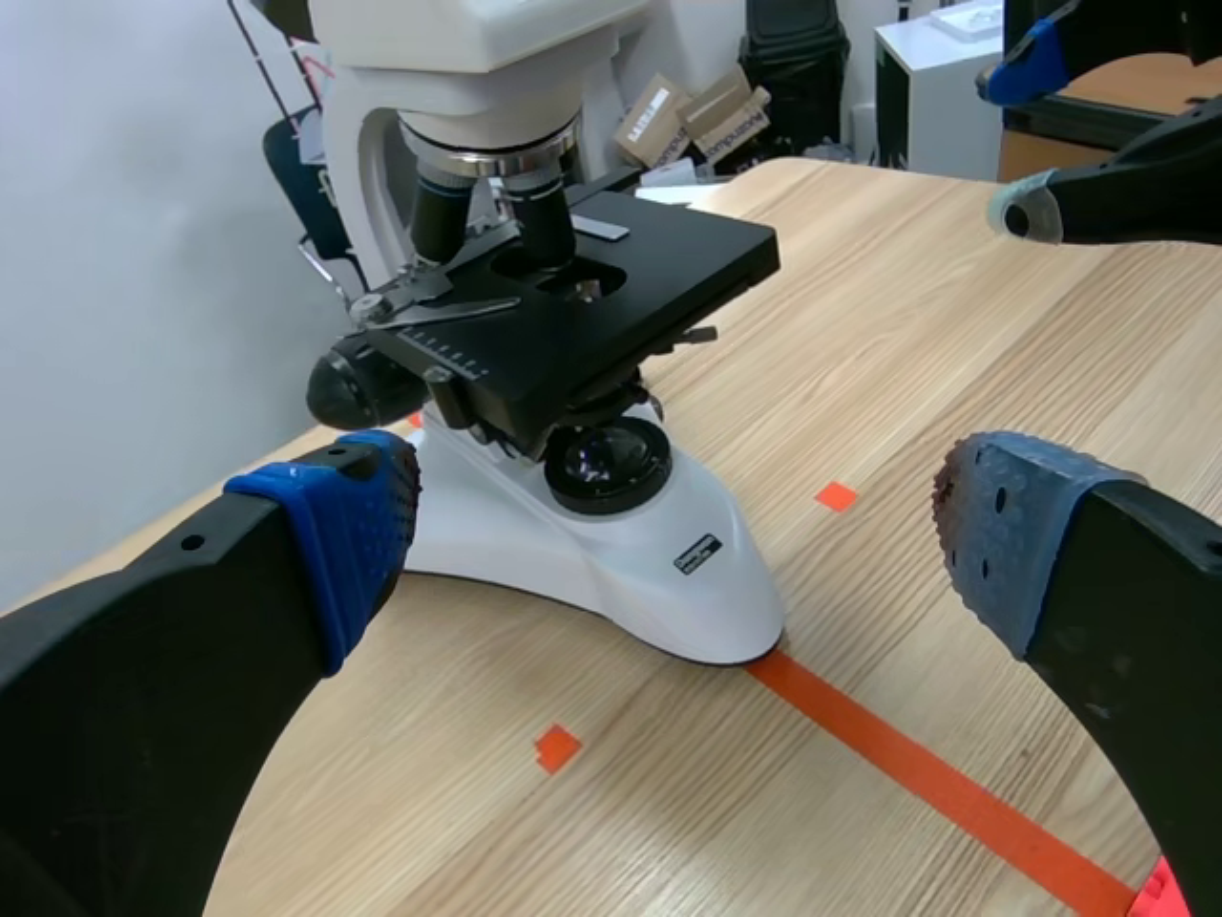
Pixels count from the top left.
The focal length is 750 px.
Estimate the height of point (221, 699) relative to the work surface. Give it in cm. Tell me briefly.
It's 25.8 centimetres up.

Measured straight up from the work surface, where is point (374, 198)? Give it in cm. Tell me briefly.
It's 21.7 centimetres up.

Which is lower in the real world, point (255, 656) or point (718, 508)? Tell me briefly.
It's point (718, 508).

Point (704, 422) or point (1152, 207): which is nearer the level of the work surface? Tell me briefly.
Point (704, 422) is lower.

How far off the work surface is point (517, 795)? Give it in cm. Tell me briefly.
Its height is 0.0 centimetres.

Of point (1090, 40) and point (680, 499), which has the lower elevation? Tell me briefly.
It's point (680, 499).

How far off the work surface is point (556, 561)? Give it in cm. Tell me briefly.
It's 5.2 centimetres up.

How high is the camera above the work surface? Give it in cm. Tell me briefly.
The camera is at 32.1 centimetres.

